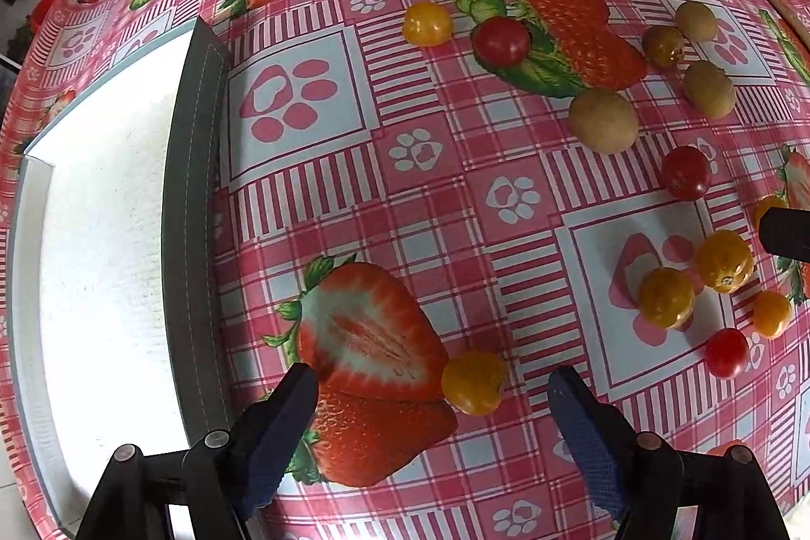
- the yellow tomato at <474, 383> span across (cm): 2.0
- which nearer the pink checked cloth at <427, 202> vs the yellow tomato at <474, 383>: yellow tomato
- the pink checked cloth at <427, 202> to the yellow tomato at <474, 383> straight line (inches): 2.6
